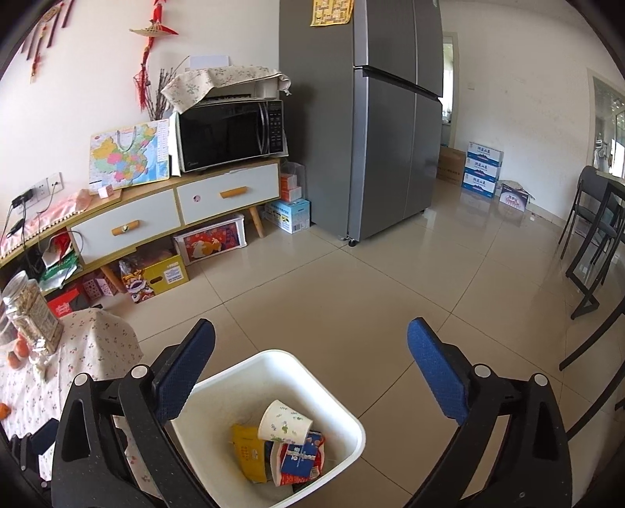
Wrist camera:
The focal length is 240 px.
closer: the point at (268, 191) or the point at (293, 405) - The point at (293, 405)
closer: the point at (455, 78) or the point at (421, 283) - The point at (421, 283)
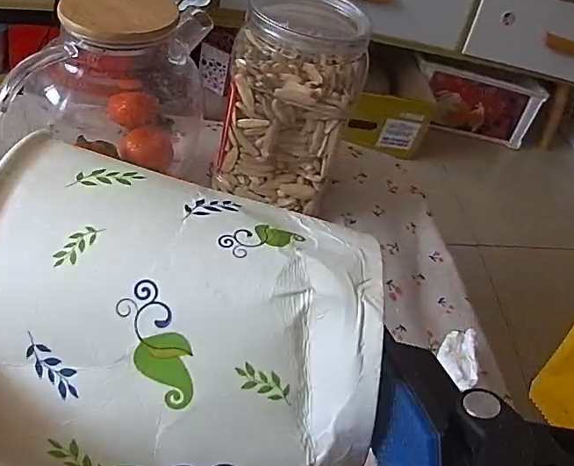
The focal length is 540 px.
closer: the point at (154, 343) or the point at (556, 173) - The point at (154, 343)
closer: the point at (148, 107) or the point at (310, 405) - The point at (310, 405)
